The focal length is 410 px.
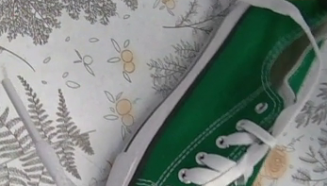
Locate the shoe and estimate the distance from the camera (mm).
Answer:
(223, 130), 287 mm

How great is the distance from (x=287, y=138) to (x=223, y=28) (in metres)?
0.118

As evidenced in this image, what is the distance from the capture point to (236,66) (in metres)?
0.314

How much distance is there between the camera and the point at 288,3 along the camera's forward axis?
357 millimetres

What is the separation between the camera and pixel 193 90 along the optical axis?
298 mm

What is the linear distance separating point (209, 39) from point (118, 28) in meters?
0.081

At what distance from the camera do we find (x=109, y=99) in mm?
284

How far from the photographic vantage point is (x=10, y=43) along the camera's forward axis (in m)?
0.248

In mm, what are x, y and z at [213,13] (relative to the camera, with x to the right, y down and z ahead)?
(38, -62, 350)

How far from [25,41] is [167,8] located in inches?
4.61

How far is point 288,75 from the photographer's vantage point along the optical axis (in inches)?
12.77

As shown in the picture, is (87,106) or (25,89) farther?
(87,106)

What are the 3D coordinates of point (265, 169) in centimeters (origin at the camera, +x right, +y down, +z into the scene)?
(8.5, 6.6, 36.3)

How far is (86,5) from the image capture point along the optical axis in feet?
0.930

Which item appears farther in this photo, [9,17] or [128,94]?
[128,94]

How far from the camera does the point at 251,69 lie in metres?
0.316

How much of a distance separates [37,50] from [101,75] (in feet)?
0.157

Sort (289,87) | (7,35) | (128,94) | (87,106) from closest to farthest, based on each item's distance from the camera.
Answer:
(7,35)
(87,106)
(128,94)
(289,87)
